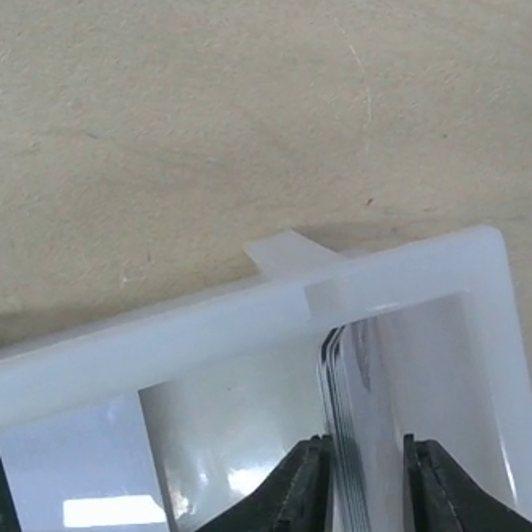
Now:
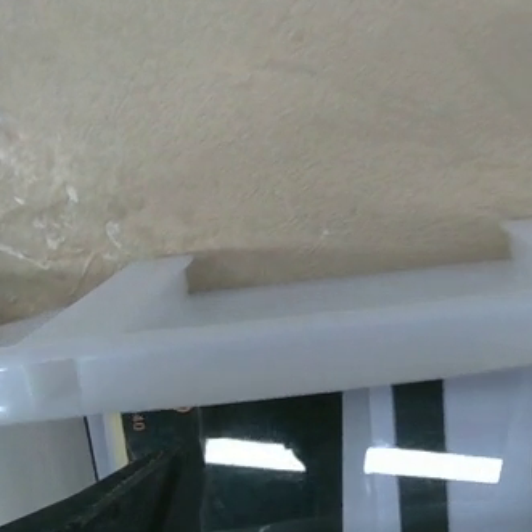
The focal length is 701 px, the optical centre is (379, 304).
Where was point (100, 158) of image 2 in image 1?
out of view
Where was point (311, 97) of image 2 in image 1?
[95, 157]
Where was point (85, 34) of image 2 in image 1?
out of view
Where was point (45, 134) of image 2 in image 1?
out of view
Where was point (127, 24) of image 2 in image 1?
out of view
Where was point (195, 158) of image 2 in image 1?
out of view
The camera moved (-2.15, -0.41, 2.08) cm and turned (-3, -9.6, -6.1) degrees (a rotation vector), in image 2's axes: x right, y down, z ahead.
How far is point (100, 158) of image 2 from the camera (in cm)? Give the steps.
In image 1: out of view, so can't triangulate
Depth ≈ 16.5 cm
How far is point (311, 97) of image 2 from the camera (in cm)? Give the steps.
In image 1: (95, 157)
Lens distortion: small
Corrected for the turn = (95, 157) rotated by (3, 9.6, 6.1) degrees = (239, 104)
Disparity in x = 239 - 311 = -72 px
Pixels from centre = 239 - 379 = -140 px
Depth = (focal length * move right - pixels from centre * move ahead) / disparity = (701 * (-2.15) - (-140) * 2.08) / (-72) = (-1507.15 - (-291.2)) / (-72) = -1215.95 / (-72) = 16.9 cm
